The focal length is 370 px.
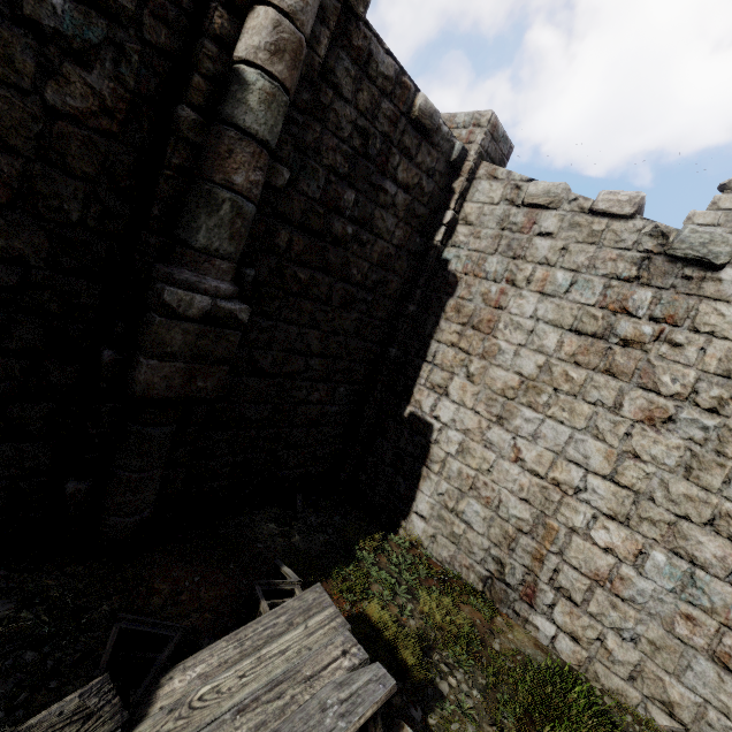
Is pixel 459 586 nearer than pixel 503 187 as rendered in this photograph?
Yes

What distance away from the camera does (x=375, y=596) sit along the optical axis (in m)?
5.10

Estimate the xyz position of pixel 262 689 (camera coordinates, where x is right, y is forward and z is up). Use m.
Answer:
(-0.84, 3.00, -2.63)

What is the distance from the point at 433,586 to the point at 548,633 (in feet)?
5.94

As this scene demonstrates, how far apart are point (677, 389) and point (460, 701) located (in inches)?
191

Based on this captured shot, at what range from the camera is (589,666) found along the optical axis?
17.4 ft

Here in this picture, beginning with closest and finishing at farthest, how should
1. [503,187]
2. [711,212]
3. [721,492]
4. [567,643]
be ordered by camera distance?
1. [721,492]
2. [567,643]
3. [503,187]
4. [711,212]

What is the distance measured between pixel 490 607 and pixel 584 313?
5.03 m

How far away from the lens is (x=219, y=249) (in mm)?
4121

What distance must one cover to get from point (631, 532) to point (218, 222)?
266 inches

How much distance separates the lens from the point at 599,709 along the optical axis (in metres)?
4.54

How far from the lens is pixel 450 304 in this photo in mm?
7418

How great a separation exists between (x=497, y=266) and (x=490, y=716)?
21.5ft

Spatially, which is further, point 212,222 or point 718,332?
point 718,332

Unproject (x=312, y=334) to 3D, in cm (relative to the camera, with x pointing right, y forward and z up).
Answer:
(-94, 641, 56)

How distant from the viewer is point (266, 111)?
13.0 ft

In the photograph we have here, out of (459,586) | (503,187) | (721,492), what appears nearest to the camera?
(721,492)

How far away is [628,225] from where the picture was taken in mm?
5701

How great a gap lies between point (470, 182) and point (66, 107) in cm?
651

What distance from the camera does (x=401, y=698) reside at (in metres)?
4.08

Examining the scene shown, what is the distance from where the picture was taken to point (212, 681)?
10.2 ft

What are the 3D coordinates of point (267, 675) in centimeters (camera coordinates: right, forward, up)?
(-84, 312, -261)

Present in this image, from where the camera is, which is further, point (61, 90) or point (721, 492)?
point (721, 492)
